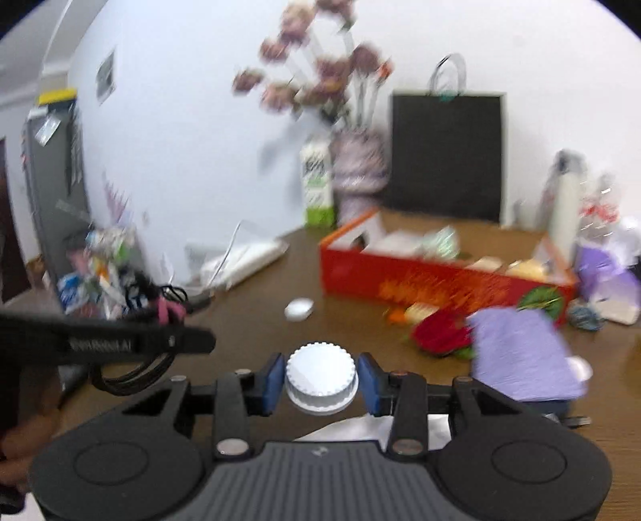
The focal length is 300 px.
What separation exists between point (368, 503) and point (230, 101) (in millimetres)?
1111

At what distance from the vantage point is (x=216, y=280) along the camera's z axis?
0.44m

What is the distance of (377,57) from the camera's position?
17.47 inches

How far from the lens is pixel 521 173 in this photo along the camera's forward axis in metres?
0.54

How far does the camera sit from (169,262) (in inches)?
56.57

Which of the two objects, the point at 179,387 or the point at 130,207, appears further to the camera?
the point at 130,207

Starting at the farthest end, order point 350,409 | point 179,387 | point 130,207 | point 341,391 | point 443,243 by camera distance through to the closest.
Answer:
point 130,207 > point 443,243 > point 350,409 > point 341,391 > point 179,387

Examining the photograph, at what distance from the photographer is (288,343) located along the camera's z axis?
31.8cm

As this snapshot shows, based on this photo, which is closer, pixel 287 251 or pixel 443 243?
pixel 443 243

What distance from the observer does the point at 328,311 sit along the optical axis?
0.37 meters

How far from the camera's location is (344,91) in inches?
20.15

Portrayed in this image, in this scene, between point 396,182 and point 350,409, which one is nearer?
point 350,409

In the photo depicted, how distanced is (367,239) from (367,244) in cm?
1.0

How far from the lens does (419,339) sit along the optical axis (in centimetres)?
28.4

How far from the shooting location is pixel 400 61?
55.3 cm

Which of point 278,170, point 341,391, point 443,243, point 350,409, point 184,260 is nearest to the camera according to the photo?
point 341,391

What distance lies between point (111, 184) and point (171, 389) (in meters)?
2.14

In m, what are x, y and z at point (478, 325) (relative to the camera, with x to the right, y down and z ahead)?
(0.165, 0.039, 0.284)

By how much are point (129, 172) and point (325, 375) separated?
5.964 feet

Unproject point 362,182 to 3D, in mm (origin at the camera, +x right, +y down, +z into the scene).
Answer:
(90, -236, 636)

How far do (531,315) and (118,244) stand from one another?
176.5 centimetres

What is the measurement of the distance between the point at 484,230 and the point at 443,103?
0.903 feet

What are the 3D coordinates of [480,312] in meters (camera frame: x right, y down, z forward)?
(0.176, 0.027, 0.299)
